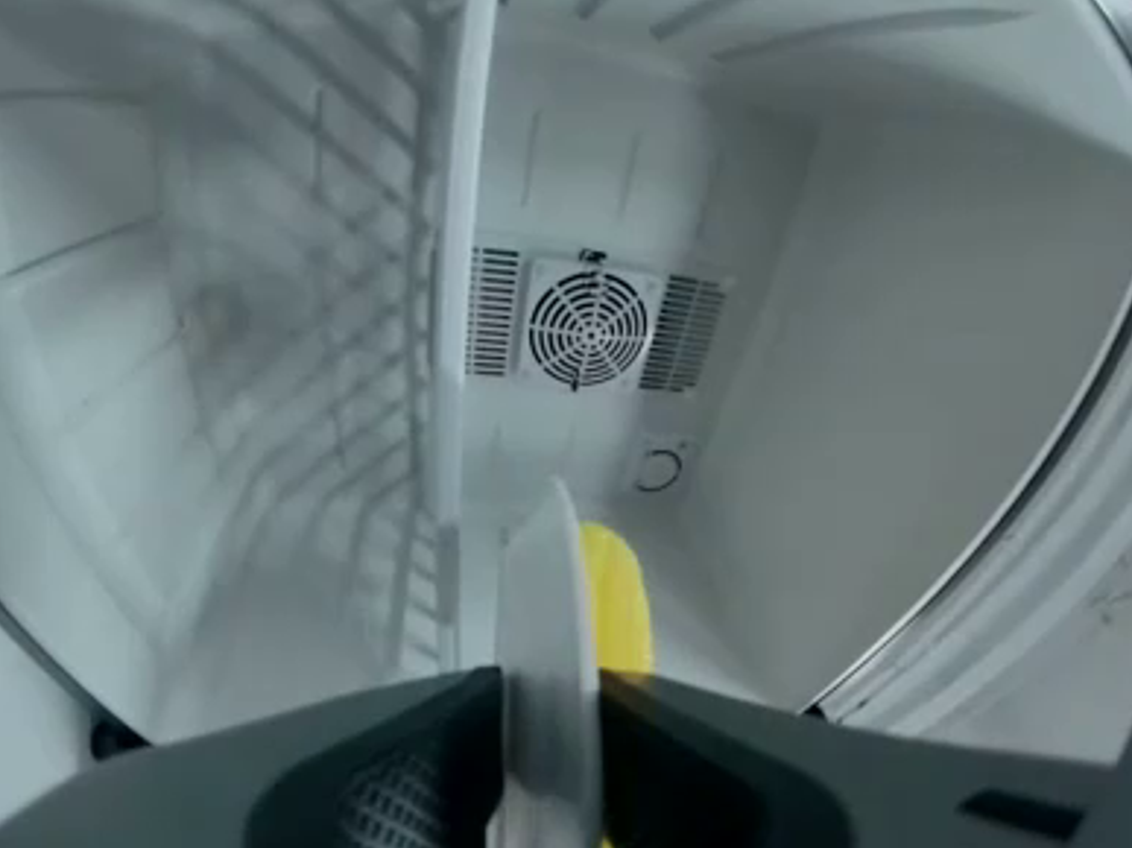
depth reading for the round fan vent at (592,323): 275 millimetres
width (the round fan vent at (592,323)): 81 millimetres
